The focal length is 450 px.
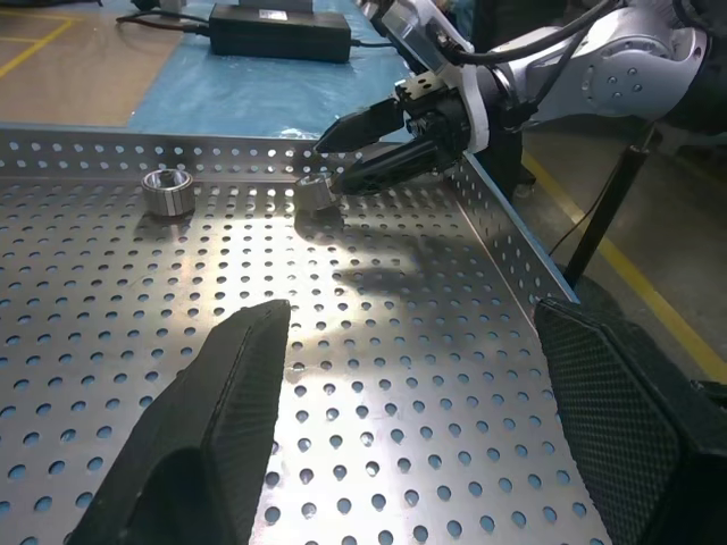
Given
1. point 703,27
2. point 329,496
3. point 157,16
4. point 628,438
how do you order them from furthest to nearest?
1. point 157,16
2. point 703,27
3. point 329,496
4. point 628,438

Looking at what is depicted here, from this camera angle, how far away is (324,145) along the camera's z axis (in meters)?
0.362

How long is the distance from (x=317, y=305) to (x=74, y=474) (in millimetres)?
145

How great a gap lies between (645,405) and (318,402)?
17.4cm

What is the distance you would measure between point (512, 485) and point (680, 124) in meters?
0.272

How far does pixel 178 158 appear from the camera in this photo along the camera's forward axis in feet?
1.197

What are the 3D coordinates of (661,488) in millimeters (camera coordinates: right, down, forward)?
(42, 30, 62)

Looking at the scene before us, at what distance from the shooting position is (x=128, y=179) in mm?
362

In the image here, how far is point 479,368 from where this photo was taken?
24.9 cm

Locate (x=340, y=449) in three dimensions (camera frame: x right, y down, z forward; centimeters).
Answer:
(-1.2, 7.9, 20.3)

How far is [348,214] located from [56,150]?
0.234 m

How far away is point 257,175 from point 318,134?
0.109m

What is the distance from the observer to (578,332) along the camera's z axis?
8.6cm

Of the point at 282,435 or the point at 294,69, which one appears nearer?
the point at 282,435

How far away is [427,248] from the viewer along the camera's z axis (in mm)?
337

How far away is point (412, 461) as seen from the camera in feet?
0.660

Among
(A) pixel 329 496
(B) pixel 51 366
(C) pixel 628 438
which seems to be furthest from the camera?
(B) pixel 51 366

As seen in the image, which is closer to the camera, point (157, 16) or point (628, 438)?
point (628, 438)

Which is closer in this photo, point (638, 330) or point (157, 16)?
point (638, 330)

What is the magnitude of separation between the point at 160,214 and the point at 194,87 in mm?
281

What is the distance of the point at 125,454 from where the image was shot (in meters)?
0.061

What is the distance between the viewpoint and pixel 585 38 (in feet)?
0.936

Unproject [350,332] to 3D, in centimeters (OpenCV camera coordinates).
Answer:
(-0.9, 3.2, 26.0)
